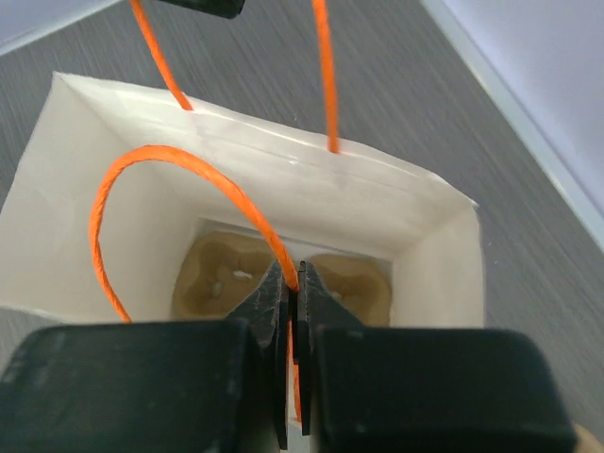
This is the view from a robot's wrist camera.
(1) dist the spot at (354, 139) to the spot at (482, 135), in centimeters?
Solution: approximately 15.6 centimeters
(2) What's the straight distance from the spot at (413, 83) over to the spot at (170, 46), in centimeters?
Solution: approximately 32.3 centimeters
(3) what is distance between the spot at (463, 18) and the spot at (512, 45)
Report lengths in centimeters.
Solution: approximately 8.3 centimeters
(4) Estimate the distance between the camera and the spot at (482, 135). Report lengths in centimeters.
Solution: approximately 44.6 centimeters
